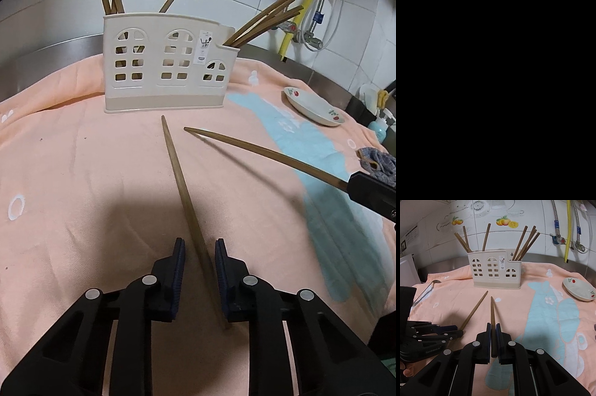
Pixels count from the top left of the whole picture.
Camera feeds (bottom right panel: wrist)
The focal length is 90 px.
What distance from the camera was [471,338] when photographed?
18.3 centimetres

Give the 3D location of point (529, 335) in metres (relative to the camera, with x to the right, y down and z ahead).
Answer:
(0.069, 0.081, 0.183)

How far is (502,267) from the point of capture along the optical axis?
301 mm

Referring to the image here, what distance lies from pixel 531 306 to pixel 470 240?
0.404 meters

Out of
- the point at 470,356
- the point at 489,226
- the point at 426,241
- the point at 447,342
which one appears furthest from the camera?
the point at 426,241

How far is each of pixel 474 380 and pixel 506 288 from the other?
302 millimetres

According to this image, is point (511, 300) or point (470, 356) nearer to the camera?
point (470, 356)

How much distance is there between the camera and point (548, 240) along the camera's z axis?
13.22 inches

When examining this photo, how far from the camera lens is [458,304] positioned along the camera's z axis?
11.12 inches

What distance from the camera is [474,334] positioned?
0.191 metres

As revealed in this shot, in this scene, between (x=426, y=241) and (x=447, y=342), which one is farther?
(x=426, y=241)

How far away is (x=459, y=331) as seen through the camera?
179mm

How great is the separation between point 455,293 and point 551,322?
34.8 cm

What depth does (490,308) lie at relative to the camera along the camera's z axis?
0.261 meters

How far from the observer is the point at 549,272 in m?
0.396

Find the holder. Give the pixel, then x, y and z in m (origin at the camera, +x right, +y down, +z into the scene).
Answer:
[511, 266], at (0.045, -0.104, 0.296)

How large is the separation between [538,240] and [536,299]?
296mm

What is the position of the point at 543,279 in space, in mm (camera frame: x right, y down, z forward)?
(223, -92, 403)
